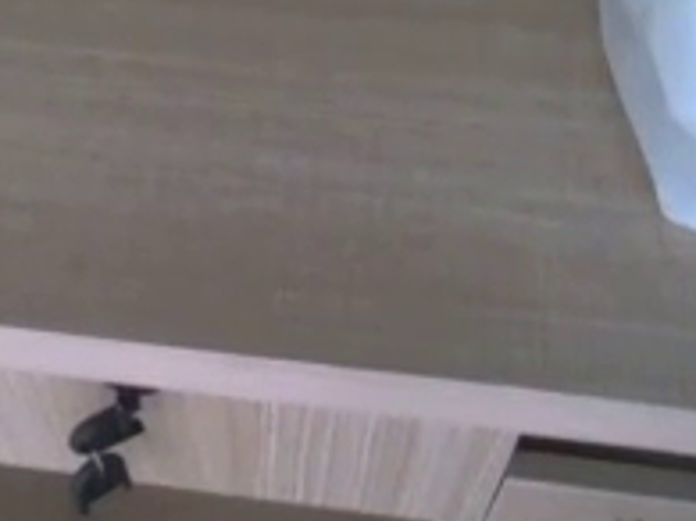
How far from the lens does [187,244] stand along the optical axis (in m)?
0.390

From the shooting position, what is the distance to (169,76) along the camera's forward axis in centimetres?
43.2

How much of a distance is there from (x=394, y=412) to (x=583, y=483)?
106 mm

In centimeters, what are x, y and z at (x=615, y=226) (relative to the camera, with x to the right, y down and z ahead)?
(8.7, -1.0, 40.9)

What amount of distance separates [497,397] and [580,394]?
0.080 ft

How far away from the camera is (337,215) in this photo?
1.318ft

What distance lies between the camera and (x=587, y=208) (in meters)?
0.413

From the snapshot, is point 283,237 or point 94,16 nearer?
point 283,237

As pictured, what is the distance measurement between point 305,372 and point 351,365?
15mm

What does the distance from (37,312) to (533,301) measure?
0.525 feet

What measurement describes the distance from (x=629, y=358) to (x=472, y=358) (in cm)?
4.9

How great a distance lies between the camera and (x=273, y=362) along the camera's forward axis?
36.8cm

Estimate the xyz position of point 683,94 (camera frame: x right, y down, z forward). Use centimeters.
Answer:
(9.8, -4.9, 37.4)

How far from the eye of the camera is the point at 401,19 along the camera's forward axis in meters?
0.458

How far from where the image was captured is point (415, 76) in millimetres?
441

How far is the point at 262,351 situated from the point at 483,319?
0.072 m

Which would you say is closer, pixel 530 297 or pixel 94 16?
pixel 530 297

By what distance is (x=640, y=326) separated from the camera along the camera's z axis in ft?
1.275

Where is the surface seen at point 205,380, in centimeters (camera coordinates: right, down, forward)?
(-4.7, 3.9, 37.5)

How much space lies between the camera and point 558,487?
451 mm
